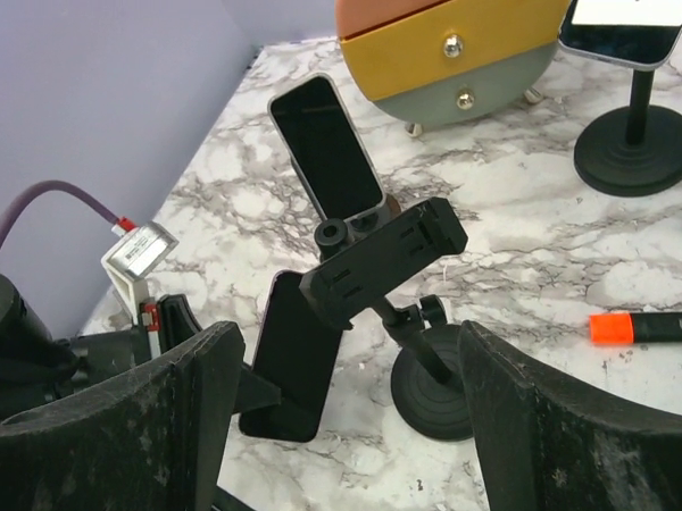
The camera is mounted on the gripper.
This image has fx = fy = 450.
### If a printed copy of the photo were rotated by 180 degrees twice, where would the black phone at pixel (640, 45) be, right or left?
right

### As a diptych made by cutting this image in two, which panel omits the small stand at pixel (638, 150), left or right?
left

